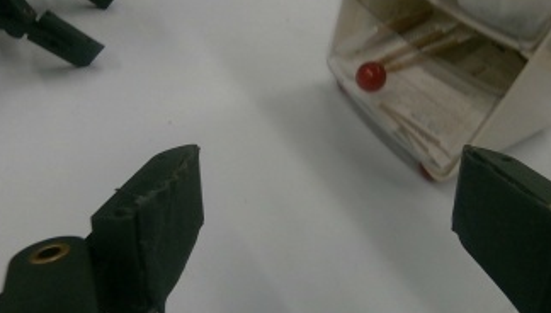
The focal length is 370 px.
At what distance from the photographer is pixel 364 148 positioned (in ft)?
0.796

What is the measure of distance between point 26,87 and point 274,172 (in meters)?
0.176

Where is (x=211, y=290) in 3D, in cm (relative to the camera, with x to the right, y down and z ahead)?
(-2.9, 6.2, 17.6)

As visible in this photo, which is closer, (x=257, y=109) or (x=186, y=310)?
(x=186, y=310)

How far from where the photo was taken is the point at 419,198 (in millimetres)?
221

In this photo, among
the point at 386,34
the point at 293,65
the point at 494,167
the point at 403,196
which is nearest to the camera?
the point at 494,167

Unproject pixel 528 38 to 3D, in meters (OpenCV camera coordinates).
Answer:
(0.099, -0.046, 0.138)

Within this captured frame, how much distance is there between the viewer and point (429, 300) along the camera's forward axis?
0.596ft

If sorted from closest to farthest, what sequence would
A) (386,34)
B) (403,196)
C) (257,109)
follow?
(386,34) < (403,196) < (257,109)

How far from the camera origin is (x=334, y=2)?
0.376 m

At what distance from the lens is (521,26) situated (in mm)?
135

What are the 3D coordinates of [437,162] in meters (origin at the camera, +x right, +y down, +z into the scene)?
(0.091, 0.003, 0.203)

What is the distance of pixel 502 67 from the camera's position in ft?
0.506

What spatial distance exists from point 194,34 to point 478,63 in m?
0.228

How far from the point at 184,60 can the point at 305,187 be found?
0.146m

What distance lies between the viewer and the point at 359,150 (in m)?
0.241

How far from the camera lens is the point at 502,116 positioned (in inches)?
6.91

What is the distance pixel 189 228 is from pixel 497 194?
0.070m

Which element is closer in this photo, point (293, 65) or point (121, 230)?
point (121, 230)

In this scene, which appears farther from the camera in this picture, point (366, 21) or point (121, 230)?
point (366, 21)

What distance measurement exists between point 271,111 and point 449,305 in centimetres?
15.8

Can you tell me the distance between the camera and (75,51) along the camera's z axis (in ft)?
0.834

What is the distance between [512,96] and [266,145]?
0.138 m
